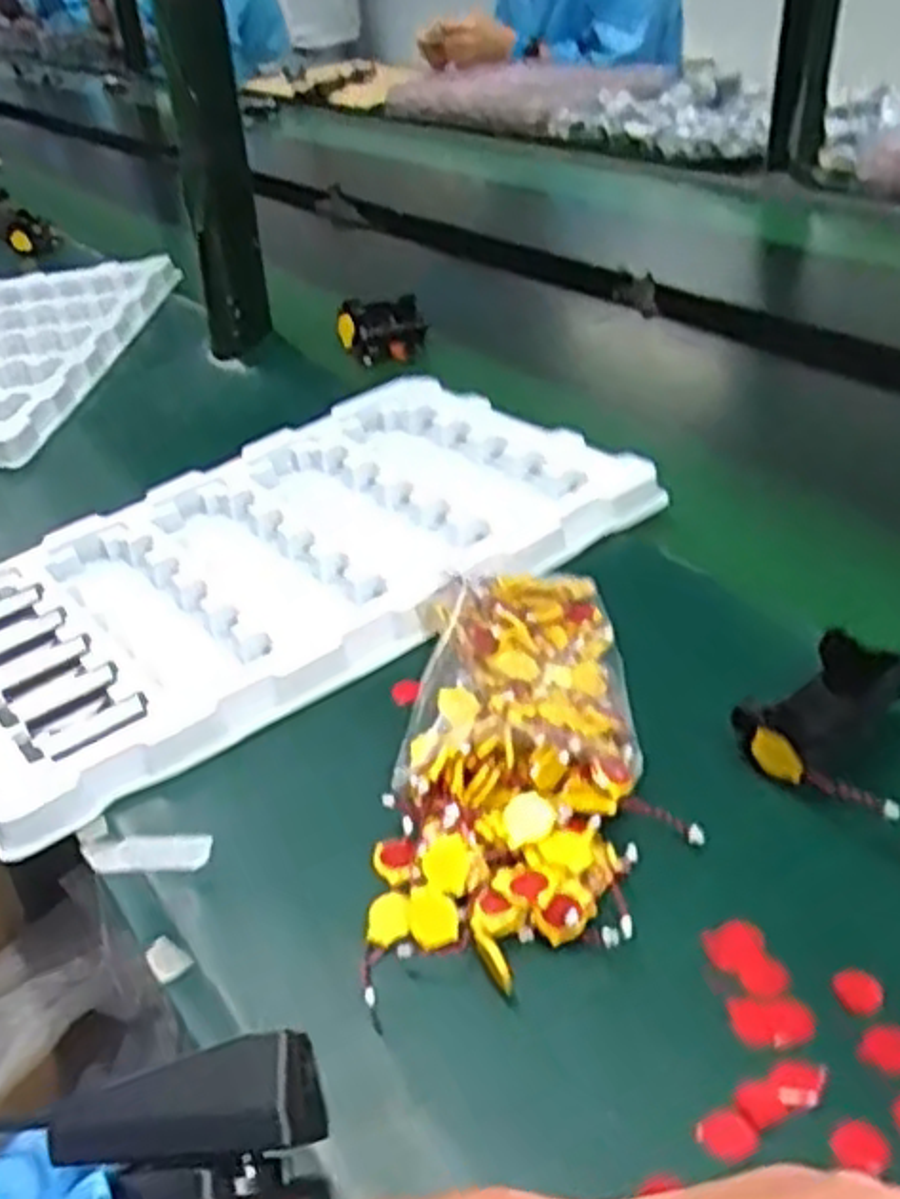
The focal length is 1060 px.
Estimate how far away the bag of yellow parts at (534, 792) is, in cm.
48.2
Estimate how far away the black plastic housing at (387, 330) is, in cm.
92.0
